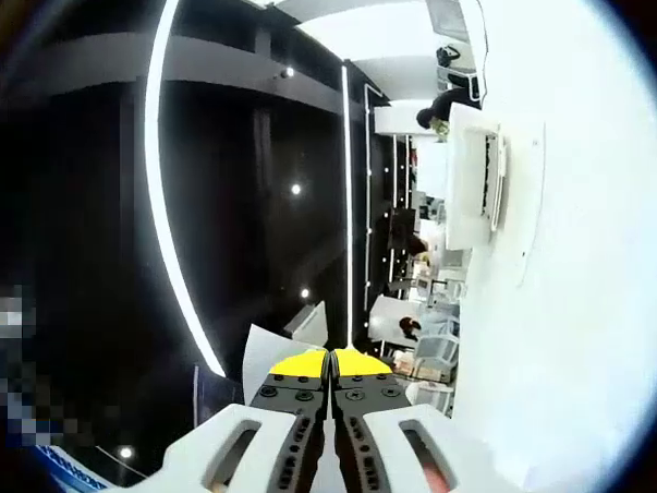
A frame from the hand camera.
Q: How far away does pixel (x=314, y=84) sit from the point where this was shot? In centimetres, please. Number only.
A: 297.7
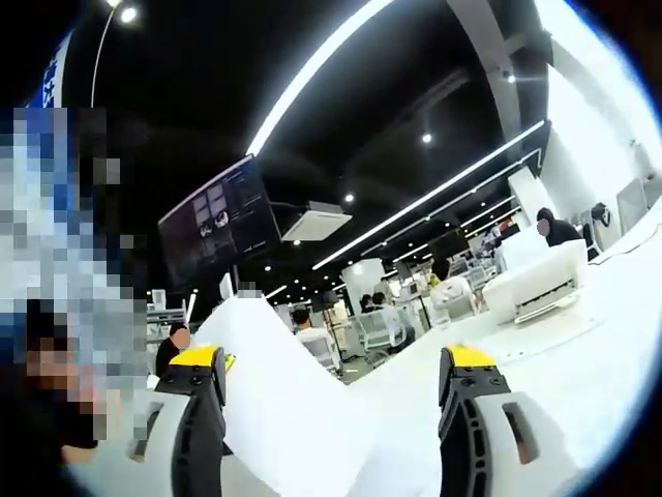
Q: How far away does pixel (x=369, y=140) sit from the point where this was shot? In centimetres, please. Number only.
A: 252.8
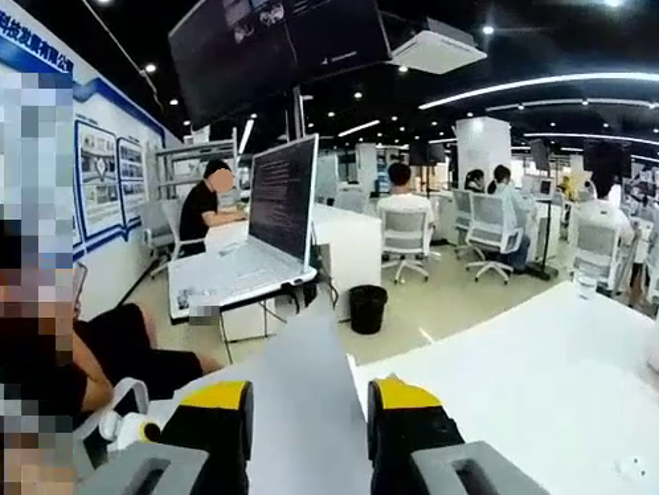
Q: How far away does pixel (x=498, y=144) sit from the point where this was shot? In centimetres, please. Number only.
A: 502.1
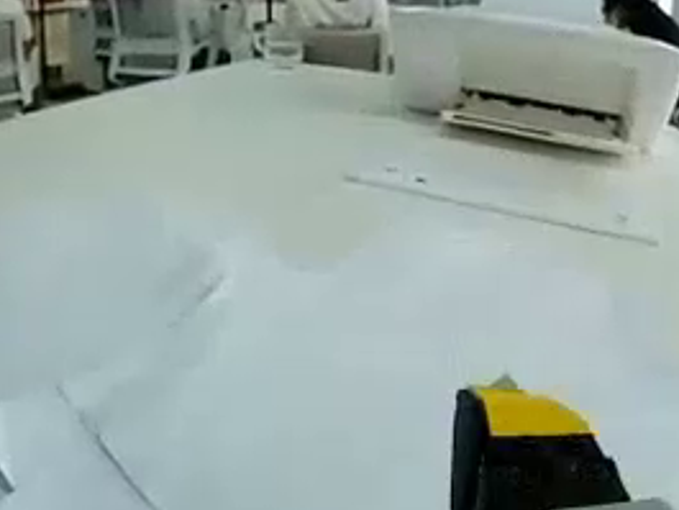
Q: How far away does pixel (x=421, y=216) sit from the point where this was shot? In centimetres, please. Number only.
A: 41.8
